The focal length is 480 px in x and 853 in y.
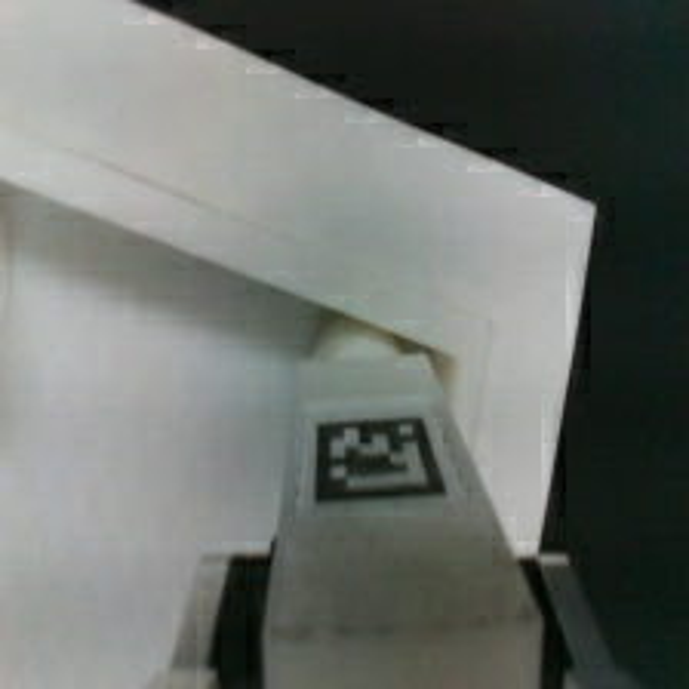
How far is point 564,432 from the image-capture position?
0.149 m

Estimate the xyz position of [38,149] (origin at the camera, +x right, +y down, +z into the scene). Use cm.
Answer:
(-6.7, -2.3, 10.5)

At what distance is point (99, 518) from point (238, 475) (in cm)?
4.1

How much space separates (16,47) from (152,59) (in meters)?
0.028

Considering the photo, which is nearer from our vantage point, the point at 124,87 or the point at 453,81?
the point at 124,87

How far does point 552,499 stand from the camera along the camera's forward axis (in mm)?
151

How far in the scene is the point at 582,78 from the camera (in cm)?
13.8

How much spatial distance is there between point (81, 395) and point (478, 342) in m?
0.110

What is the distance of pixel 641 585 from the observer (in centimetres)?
15.6

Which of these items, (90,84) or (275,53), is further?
(275,53)

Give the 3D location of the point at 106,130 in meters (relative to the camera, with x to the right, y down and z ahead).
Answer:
(-0.053, -0.025, 0.106)

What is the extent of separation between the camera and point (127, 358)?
0.138m

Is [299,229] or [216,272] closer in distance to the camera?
[299,229]

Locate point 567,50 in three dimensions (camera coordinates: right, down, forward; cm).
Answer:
(6.1, -4.5, 13.7)

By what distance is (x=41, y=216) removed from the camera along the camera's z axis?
132 mm

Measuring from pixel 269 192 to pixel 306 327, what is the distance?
35 millimetres

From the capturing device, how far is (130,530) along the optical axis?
0.473 feet

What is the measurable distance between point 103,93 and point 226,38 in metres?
0.037

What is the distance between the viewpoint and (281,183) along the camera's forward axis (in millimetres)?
109

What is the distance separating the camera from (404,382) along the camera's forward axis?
9.4cm
